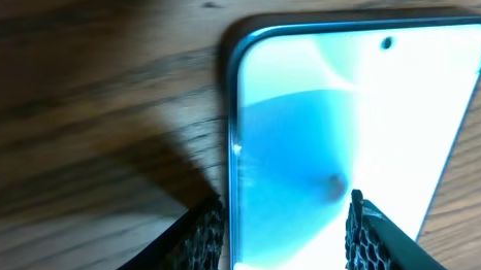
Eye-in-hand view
Query: Does the phone at 352,80 appear on the left or right relative to the tool tip?
Result: right
Query: wrist view, how much up or down to line the jaws with the phone at 352,80?
Result: 1.5 inches up
Query: find the forward offset of the phone at 352,80 from the fingertips along the tool axis
Result: 0.3 inches
